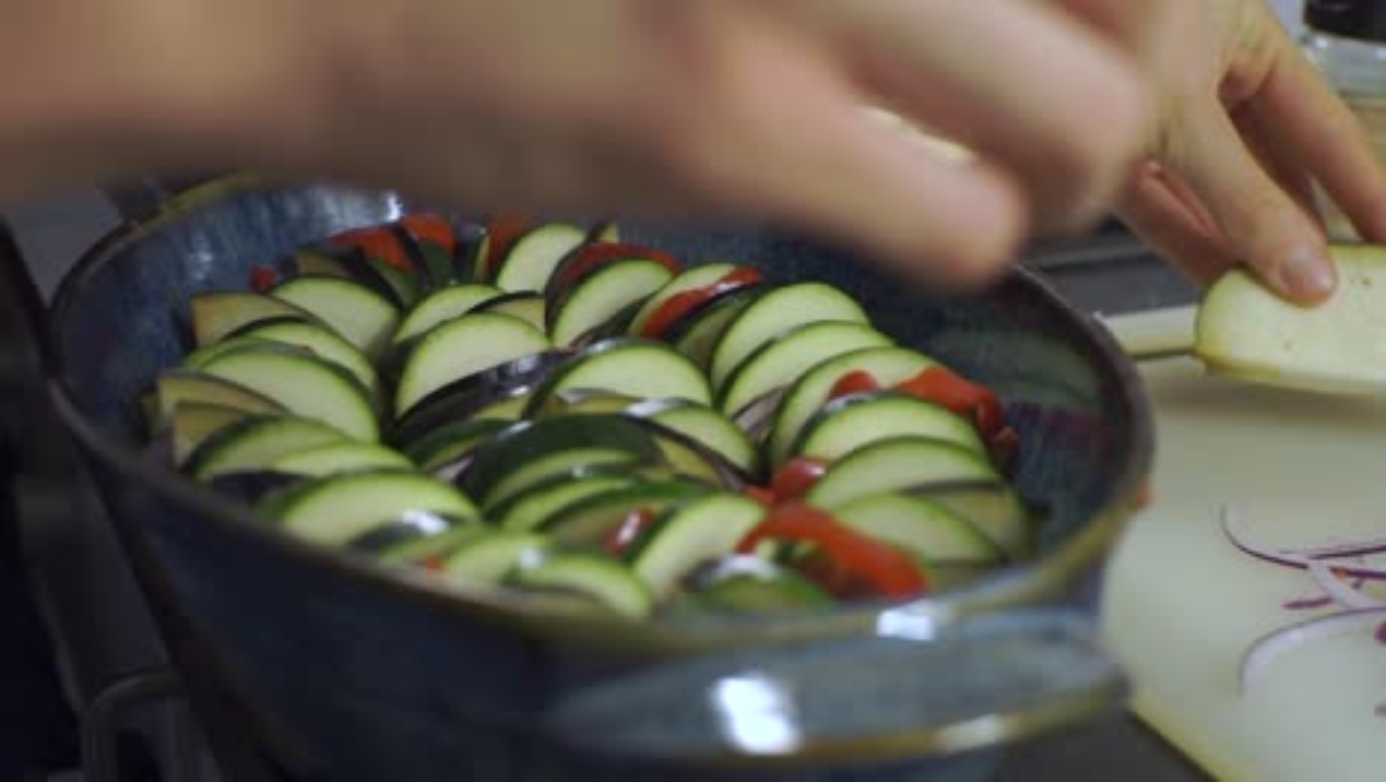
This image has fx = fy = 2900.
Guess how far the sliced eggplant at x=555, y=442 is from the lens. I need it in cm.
72.8cm.

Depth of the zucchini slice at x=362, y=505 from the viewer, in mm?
694mm.

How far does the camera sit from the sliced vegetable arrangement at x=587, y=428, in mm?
733mm.

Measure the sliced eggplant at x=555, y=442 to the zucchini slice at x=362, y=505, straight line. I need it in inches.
2.3in.

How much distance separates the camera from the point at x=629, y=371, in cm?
79.2cm.

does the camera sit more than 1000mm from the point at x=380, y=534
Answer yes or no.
No.

